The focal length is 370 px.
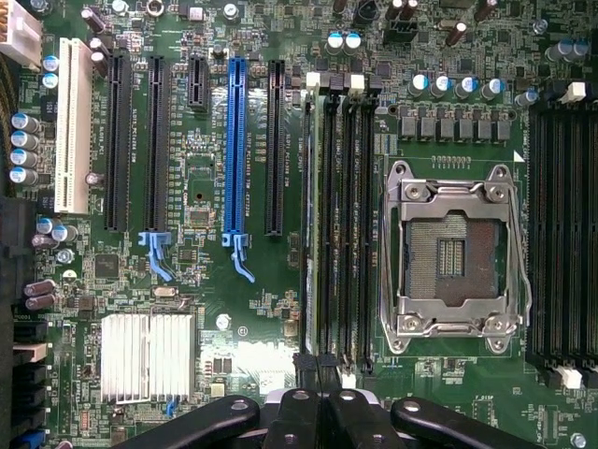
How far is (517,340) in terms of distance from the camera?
201 millimetres

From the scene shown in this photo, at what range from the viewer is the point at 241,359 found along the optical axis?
0.637 feet

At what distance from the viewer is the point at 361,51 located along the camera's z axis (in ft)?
0.656

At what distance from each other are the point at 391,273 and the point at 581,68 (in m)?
0.160

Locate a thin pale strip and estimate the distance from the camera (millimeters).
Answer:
(308, 216), 196 millimeters

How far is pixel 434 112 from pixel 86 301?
212 mm

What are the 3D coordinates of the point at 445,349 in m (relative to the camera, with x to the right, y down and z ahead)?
(0.080, 0.066, 0.199)

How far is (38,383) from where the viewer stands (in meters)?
0.187

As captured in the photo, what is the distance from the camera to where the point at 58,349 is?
0.625ft

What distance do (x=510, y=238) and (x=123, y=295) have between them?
21.0 centimetres

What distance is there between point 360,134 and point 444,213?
0.061 metres

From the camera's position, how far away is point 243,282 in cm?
19.5

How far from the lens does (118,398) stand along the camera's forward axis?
0.183m

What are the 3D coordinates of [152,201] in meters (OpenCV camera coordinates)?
(-0.076, -0.014, 0.191)

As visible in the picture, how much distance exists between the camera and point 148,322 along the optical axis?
7.31 inches
